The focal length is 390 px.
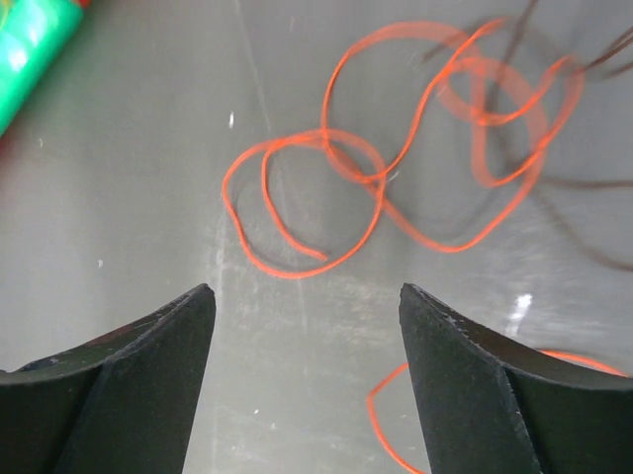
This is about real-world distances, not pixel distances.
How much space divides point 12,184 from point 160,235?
14.9cm

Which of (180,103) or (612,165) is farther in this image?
(180,103)

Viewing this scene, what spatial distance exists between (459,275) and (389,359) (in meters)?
0.073

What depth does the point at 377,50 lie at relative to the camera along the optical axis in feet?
0.744

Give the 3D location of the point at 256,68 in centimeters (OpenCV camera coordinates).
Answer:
(-3.8, -11.1, 24.8)

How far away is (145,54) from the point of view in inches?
10.57

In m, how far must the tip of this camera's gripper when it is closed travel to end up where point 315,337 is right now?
0.126

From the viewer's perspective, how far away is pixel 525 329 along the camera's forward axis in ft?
0.748

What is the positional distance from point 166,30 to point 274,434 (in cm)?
29.8

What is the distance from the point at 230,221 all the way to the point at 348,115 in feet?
0.351

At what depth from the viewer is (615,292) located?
212 mm

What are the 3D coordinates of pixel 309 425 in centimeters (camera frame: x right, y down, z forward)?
(-0.5, 13.4, 27.9)

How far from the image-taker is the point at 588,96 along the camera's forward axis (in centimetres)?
20.2

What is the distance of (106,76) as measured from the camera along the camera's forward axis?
0.280 m

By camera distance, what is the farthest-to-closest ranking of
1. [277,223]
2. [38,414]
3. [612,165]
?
[277,223]
[612,165]
[38,414]

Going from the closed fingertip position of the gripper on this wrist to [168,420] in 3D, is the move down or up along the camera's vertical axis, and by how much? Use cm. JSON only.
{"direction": "down", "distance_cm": 2.7}

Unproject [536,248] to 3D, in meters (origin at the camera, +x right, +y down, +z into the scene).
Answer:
(0.126, 0.005, 0.220)

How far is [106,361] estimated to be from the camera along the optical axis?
76 millimetres

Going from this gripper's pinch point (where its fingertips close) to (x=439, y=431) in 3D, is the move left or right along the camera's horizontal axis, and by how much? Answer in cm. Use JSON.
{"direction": "right", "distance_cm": 3.7}

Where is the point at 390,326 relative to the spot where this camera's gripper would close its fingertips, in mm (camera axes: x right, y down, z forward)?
(51, 36, 102)

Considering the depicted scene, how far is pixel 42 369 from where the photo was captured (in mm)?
71

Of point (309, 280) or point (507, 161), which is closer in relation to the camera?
point (507, 161)

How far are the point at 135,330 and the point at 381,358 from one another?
0.626ft

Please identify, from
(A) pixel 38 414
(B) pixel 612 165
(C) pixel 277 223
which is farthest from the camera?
(C) pixel 277 223

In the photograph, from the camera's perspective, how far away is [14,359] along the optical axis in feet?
1.160

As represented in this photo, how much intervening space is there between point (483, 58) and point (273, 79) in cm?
12.4

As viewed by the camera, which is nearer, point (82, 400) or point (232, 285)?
point (82, 400)
